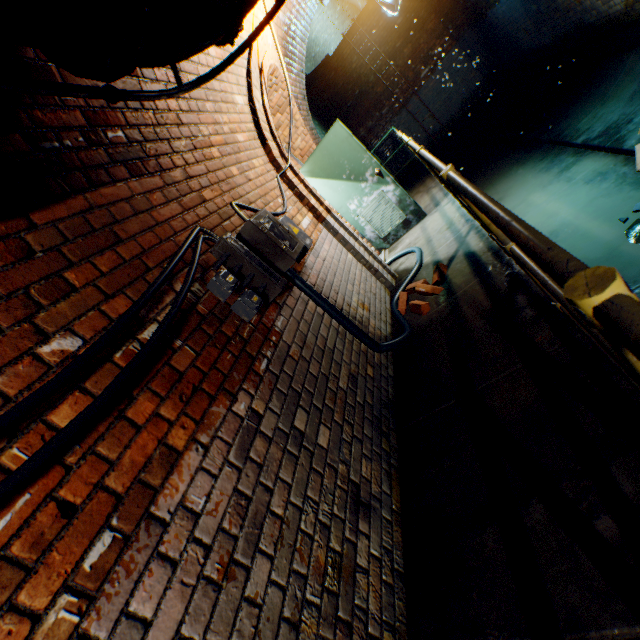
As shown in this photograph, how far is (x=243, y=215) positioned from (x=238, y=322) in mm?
1097

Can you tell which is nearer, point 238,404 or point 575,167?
point 238,404

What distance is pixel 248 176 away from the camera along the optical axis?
3.24 meters

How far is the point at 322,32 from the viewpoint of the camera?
20859mm

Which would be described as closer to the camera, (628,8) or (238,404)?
(238,404)

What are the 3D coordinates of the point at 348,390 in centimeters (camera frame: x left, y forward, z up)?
(-21, 240, -53)

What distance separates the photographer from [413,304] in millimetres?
3521

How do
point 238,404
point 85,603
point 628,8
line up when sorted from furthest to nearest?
point 628,8 > point 238,404 > point 85,603

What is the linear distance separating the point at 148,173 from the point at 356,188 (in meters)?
4.14

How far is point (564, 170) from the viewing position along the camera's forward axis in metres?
4.98

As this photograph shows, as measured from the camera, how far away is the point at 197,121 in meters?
2.68

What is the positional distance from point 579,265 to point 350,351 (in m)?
2.28

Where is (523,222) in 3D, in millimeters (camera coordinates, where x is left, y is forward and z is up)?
(-477, 750, 229)

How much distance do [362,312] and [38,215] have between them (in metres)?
2.70

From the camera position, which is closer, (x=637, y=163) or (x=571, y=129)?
(x=637, y=163)

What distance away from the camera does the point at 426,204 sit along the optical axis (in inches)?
235

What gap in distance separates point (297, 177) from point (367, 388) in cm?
295

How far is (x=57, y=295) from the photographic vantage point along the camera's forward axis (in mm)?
1264

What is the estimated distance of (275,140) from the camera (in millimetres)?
4012

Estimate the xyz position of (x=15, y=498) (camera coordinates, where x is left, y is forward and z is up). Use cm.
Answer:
(86, 90, -50)

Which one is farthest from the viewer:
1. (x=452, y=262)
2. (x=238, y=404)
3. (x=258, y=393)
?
(x=452, y=262)

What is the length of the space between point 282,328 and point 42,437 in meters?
1.44

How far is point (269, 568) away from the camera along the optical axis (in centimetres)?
128
